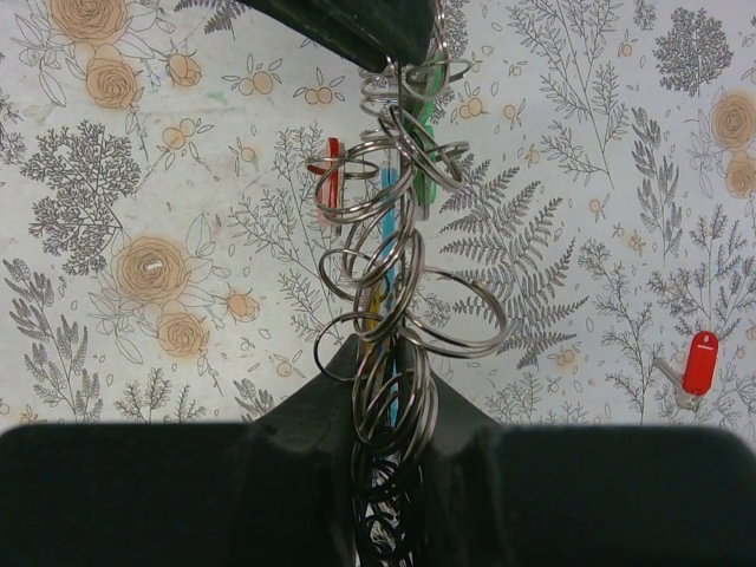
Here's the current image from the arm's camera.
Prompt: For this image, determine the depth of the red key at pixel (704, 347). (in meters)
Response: 0.345 meters

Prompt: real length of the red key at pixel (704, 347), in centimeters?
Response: 4.7 centimeters

